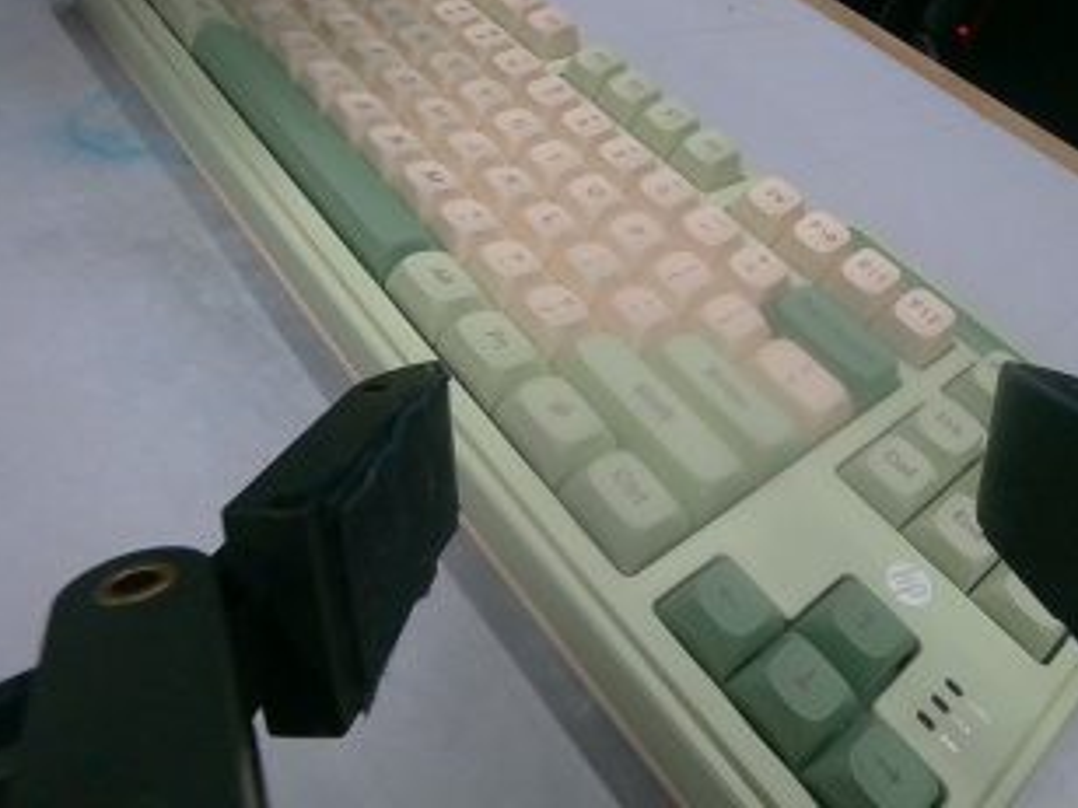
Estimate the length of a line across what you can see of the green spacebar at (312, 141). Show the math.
Actual span ≈ 1.6 cm
Opposite edges: (285, 165), (330, 127)
Span in pixels = √((330 − 285)² + (165 − 127)²) = 59 px
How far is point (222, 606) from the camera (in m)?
0.061
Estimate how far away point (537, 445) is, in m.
0.157
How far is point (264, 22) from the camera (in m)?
0.236
